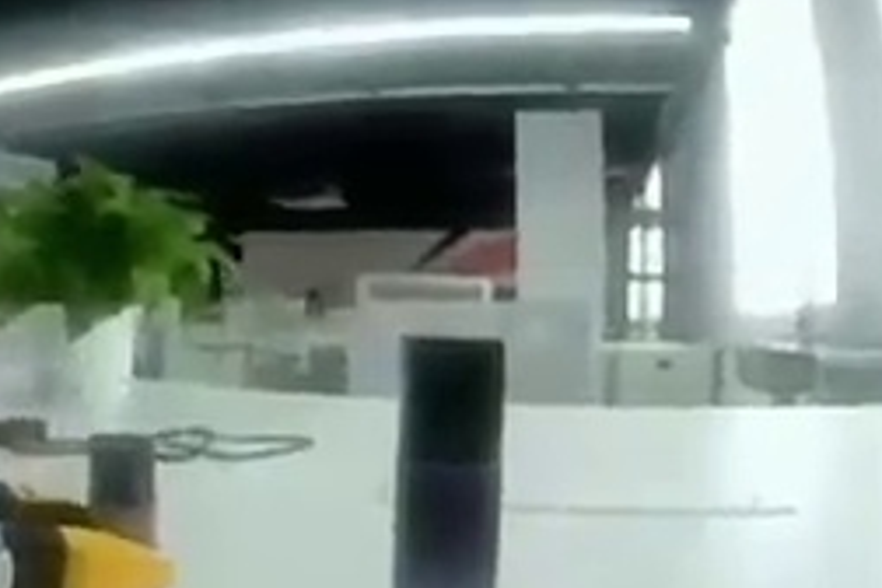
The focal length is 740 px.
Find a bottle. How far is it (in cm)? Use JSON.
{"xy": [449, 470], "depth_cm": 19.9}
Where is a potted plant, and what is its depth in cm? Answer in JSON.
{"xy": [89, 260], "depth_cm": 84.0}
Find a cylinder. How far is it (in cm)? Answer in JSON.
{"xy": [120, 481], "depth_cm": 25.3}
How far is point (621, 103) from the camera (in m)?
4.843
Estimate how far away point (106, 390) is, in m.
0.900
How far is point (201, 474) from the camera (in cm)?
56.2
